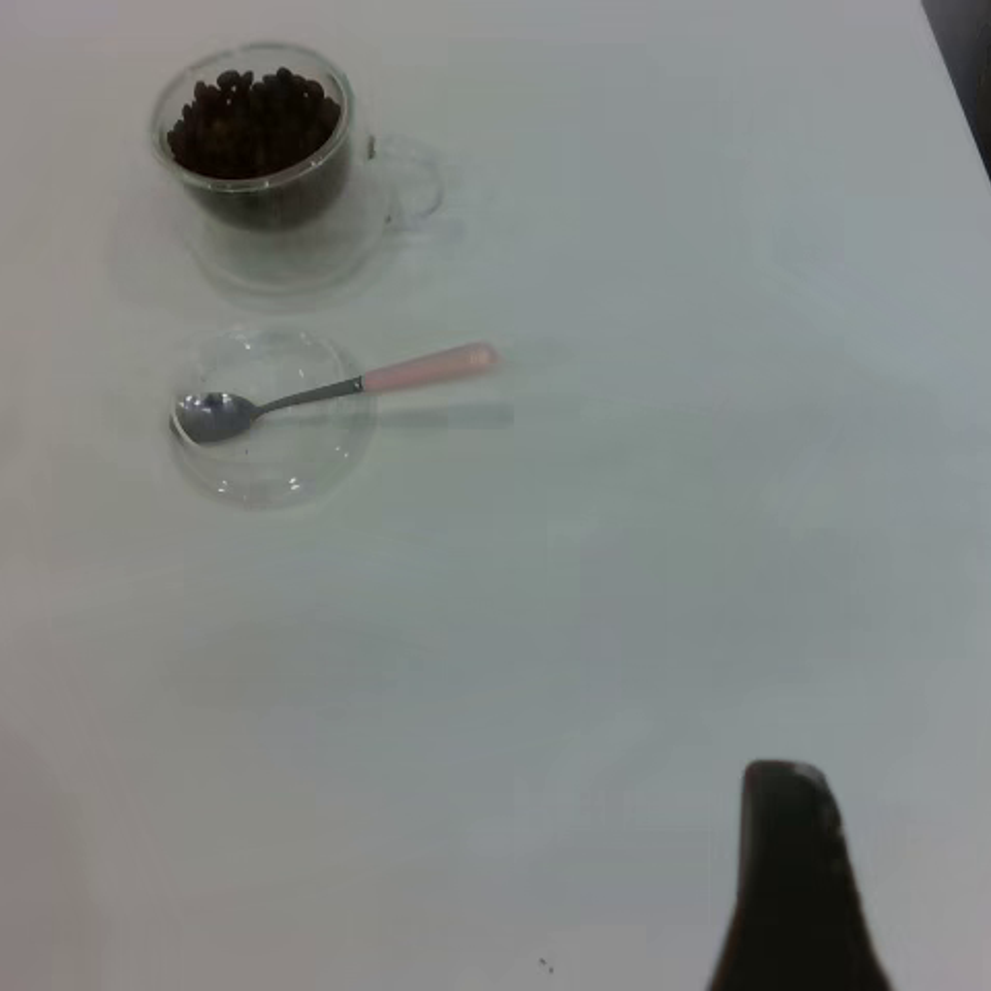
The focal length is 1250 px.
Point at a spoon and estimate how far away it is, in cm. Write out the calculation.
Position in the image: (211, 418)
Edge pixels: (177, 423), (490, 366)
Size in the image = √((490 − 177)² + (423 − 366)²) = 318 px
Actual size ≈ 13.9 cm
Distance = focal length × actual size ÷ size in the image = 1250 × 13.9 ÷ 318 = 54.6 cm
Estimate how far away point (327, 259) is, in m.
0.59
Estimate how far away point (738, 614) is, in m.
0.50
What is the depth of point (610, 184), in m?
0.61
